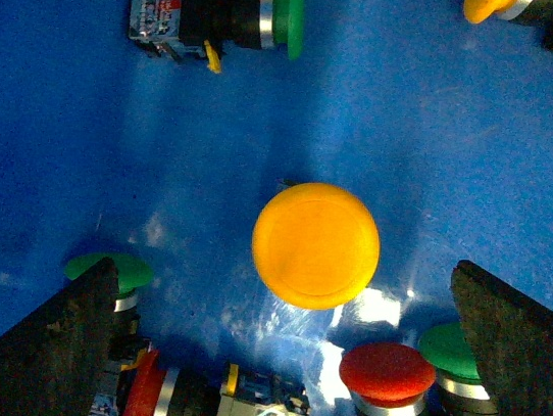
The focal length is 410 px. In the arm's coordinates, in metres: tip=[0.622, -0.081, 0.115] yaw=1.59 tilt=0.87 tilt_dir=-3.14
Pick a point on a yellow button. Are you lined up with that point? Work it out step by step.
Yellow button: pixel (314, 246)
Spot straight below the gripper: (270, 273)
Offset right in the image ≈ 0.013 m
Offset up in the image ≈ 0.007 m
Image right, in the arm's axes = (cos(yaw), sin(yaw)) = (cos(1.59), sin(1.59)) = (-0.019, 1.000)
Image up, in the arm's axes = (-sin(yaw), cos(yaw)) = (-1.000, -0.019)
Move = offset right × image right + offset up × image up = 0.013 × (-0.019, 1.000) + 0.007 × (-1.000, -0.019) = (-0.007, 0.013) m
Goal = tip + move = (0.622, -0.081) + (-0.007, 0.013) = (0.615, -0.068) m
Length of the move = √((-0.007)² + 0.013²) = 0.015 m
Lined up (within 0.02 m)? 0.015 < 0.02, so yes
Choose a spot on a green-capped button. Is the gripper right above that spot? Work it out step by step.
Green-capped button: pixel (222, 12)
Spot straight below the gripper: (270, 273)
Offset right in the image ≈ -0.017 m
Offset up in the image ≈ 0.103 m
Image right, in the arm's axes = (cos(yaw), sin(yaw)) = (cos(1.59), sin(1.59)) = (-0.019, 1.000)
Image up, in the arm's axes = (-sin(yaw), cos(yaw)) = (-1.000, -0.019)
Move = offset right × image right + offset up × image up = -0.017 × (-0.019, 1.000) + 0.103 × (-1.000, -0.019) = (-0.103, -0.019) m
Goal = tip + move = (0.622, -0.081) + (-0.103, -0.019) = (0.519, -0.100) m
Length of the move = √((-0.103)² + (-0.019)²) = 0.105 m
Lined up (within 0.02 m)? 0.105 ≥ 0.02, so no
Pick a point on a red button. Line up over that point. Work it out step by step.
Red button: pixel (388, 371)
Spot straight below the gripper: (270, 273)
Offset right in the image ≈ 0.051 m
Offset up in the image ≈ -0.031 m
Image right, in the arm's axes = (cos(yaw), sin(yaw)) = (cos(1.59), sin(1.59)) = (-0.019, 1.000)
Image up, in the arm's axes = (-sin(yaw), cos(yaw)) = (-1.000, -0.019)
Move = offset right × image right + offset up × image up = 0.051 × (-0.019, 1.000) + (-0.031) × (-1.000, -0.019) = (0.030, 0.052) m
Goal = tip + move = (0.622, -0.081) + (0.030, 0.052) = (0.652, -0.029) m
Length of the move = √(0.030² + 0.052²) = 0.060 m
Already lined up (within 0.02 m)? 0.060 ≥ 0.02, so no
